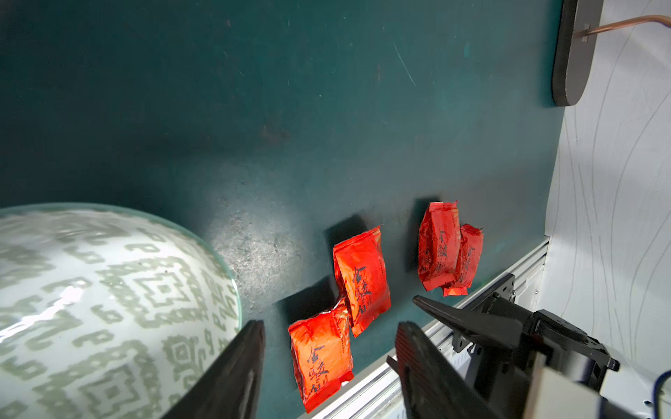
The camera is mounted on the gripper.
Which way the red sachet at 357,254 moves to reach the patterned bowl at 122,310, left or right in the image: left.
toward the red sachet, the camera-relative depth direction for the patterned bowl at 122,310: farther
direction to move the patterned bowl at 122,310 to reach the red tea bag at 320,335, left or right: right
